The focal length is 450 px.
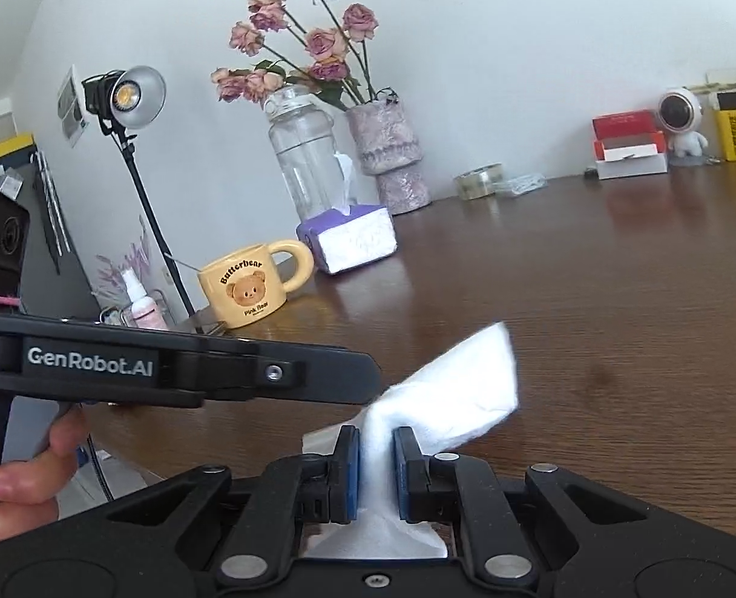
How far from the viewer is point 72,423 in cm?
13.3

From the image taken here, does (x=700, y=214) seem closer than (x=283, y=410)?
No

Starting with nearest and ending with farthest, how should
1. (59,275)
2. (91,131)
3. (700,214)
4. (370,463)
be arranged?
1. (370,463)
2. (700,214)
3. (91,131)
4. (59,275)

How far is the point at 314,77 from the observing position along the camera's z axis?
77.9 centimetres

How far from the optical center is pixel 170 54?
3.945 feet

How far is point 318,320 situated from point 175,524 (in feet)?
1.239

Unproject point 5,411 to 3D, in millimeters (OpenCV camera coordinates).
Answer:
(-127, 37, 116)

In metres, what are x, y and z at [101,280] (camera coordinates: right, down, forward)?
(-1.457, -0.120, 2.167)

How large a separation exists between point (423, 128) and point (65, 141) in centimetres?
200.9

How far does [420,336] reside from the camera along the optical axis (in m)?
0.325

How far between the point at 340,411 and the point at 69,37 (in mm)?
2308

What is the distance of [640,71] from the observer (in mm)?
599

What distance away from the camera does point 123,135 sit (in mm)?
1117

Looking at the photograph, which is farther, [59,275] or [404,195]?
[59,275]

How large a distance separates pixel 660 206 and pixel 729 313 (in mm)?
271

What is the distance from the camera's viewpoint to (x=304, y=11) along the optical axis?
0.837 meters

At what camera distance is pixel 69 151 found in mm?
1877

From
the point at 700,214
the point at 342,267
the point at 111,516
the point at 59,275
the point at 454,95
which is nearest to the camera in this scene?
the point at 111,516

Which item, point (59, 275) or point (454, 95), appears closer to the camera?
point (454, 95)

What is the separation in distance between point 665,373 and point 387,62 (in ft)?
2.845

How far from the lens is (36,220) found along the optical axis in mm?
2140

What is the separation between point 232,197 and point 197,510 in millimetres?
1348

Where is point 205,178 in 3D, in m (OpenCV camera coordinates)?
(-0.518, -0.391, 1.345)
